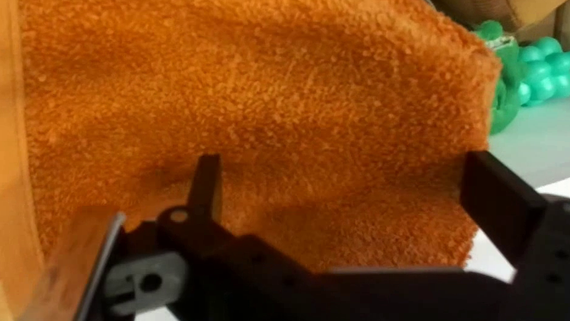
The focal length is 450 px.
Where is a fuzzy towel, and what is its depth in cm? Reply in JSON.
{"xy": [230, 38], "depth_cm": 14.2}
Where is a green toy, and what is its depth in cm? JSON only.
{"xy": [536, 75], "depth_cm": 26.1}
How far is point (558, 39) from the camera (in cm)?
28.1
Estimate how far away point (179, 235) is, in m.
0.105
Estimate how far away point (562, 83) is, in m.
0.263
